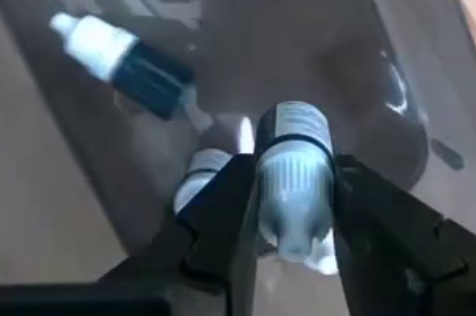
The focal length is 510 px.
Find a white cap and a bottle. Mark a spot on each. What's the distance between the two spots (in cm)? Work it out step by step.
White cap: at (98, 43), depth ≈ 16.1 cm
Bottle: at (154, 79), depth ≈ 16.2 cm
Offset across the image ≈ 2.1 cm
Depth offset = 16.2 − 16.1 = 0.1 cm
Straight-line distance = √(offset across the image² + depth offset²) = √(2.1² + 0.1²) = 2.1 cm
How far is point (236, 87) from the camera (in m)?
0.182
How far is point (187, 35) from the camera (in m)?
0.179
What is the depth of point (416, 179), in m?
0.188
